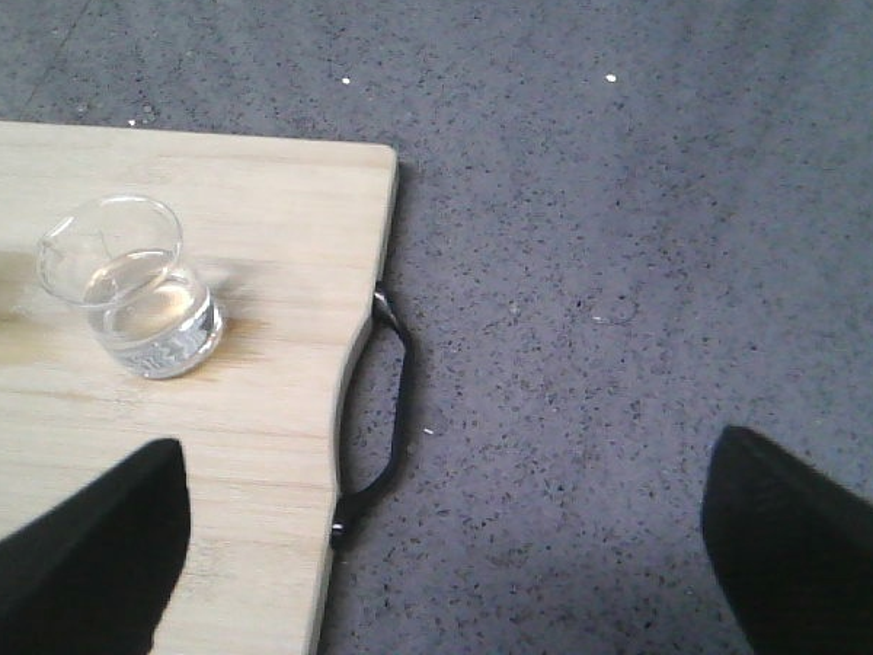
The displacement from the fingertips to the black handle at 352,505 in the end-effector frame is 3.7cm left, 9.7cm down and 12.2cm forward.
